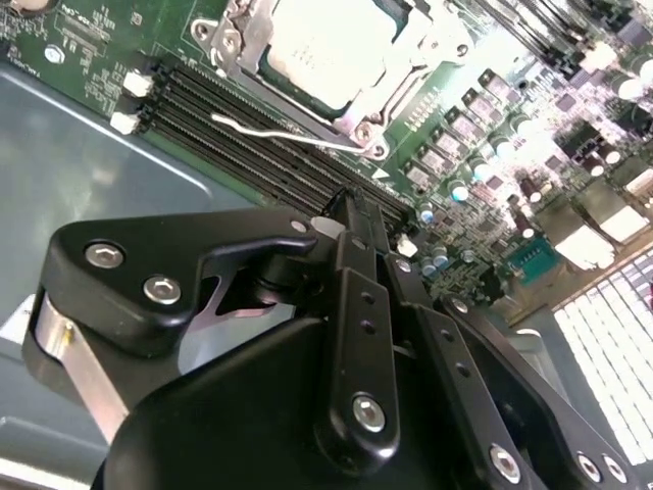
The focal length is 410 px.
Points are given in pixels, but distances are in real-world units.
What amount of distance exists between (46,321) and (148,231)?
2.5cm

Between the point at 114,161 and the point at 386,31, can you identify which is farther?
the point at 114,161

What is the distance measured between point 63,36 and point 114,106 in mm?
34

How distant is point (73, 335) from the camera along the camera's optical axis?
72 mm

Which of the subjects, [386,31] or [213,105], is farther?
[213,105]

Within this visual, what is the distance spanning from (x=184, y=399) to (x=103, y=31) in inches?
6.99

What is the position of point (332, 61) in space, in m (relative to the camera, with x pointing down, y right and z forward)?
(-0.075, 0.003, 0.168)

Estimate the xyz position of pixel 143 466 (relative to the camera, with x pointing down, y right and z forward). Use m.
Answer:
(0.028, -0.023, 0.051)

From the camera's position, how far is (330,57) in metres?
0.17

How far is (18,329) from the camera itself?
0.12 meters

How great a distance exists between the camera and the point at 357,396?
0.220 ft

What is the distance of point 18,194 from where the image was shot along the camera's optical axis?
5.78 inches

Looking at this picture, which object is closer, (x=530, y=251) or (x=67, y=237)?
(x=67, y=237)

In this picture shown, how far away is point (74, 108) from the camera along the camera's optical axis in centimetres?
19.1

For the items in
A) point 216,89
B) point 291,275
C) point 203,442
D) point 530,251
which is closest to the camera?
point 203,442

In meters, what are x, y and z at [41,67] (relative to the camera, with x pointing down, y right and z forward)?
(-0.080, -0.131, 0.185)

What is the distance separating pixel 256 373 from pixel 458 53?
158 mm

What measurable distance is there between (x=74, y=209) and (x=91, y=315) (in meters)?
0.11

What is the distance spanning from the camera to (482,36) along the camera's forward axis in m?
0.17

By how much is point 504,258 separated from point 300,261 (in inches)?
6.52

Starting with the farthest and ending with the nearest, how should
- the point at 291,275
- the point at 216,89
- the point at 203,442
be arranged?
the point at 216,89 > the point at 291,275 > the point at 203,442

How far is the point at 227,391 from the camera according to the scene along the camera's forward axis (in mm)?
65

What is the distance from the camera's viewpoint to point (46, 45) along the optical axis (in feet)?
0.59
